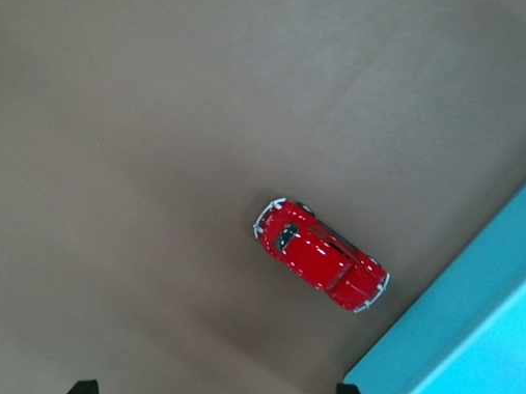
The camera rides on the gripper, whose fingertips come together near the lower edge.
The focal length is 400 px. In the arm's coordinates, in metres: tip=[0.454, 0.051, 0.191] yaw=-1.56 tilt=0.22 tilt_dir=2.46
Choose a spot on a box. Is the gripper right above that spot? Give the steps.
Box: pixel (494, 348)
Going straight down, the gripper lands at: (263, 255)
Offset right in the picture ≈ 0.197 m
Offset up in the picture ≈ -0.076 m
Picture right, in the arm's axes = (cos(yaw), sin(yaw)) = (cos(-1.56), sin(-1.56)) = (0.011, -1.000)
Picture up, in the arm's axes = (-sin(yaw), cos(yaw)) = (1.000, 0.011)
Move = offset right * picture right + offset up * picture up = 0.197 * (0.011, -1.000) + (-0.076) * (1.000, 0.011) = (-0.074, -0.198) m
Goal = tip + move = (0.454, 0.051) + (-0.074, -0.198) = (0.380, -0.147) m
Length of the move = sqrt((-0.074)^2 + (-0.198)^2) = 0.211 m
Lined up (within 0.02 m)? 0.211 >= 0.02, so no
